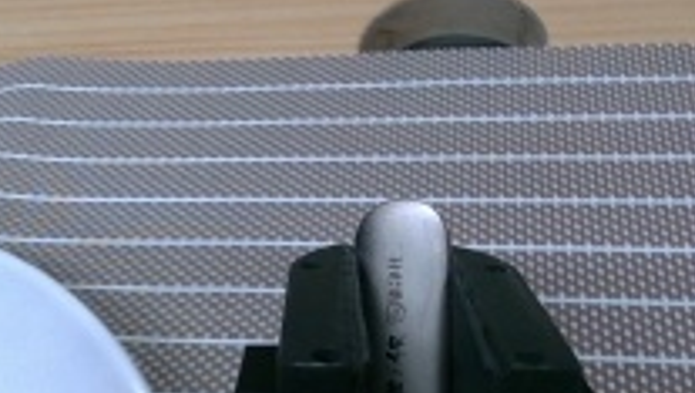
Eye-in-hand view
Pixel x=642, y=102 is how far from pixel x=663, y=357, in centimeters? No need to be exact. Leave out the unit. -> 7
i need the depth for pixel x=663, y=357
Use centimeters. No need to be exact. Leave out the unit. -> 14
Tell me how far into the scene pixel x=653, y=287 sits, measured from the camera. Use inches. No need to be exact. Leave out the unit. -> 6
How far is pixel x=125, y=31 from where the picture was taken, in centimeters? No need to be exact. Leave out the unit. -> 23
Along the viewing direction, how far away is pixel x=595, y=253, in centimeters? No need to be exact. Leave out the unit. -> 15
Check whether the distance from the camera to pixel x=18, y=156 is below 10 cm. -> no
